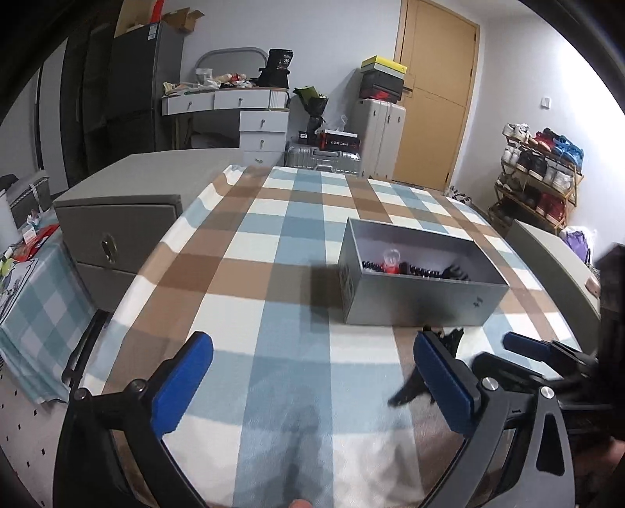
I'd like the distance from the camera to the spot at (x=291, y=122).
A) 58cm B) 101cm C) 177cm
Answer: C)
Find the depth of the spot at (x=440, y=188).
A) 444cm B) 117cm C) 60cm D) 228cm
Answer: D)
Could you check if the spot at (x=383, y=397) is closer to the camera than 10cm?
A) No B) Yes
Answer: A)
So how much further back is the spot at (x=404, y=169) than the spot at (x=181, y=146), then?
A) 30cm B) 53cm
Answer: B)
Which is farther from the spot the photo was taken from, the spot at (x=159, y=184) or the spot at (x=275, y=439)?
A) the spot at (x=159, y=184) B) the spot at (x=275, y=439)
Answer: A)
